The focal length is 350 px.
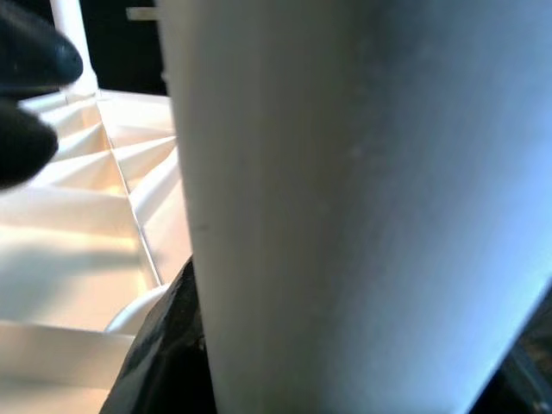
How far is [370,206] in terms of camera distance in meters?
0.05

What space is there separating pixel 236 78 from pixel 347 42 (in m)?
0.01

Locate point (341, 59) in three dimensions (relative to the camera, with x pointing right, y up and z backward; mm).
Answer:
(8, 17, -40)

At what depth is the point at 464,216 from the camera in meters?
0.05

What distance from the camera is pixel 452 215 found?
0.05 metres

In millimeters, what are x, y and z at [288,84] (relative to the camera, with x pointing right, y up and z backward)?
(2, 15, -43)

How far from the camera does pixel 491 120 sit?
42 mm

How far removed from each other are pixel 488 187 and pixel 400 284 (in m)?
0.02

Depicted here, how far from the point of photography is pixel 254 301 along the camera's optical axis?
5.6cm

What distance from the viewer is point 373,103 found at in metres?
0.04

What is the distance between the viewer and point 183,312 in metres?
0.06

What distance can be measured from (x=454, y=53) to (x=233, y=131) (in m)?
0.03

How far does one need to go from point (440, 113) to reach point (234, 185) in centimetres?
2.9

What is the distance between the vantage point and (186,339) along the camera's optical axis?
0.06 meters

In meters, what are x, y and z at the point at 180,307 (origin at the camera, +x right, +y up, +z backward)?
(-0.018, -0.019, -0.065)

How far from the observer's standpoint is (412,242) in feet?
0.16

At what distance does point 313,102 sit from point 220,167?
0.02 meters
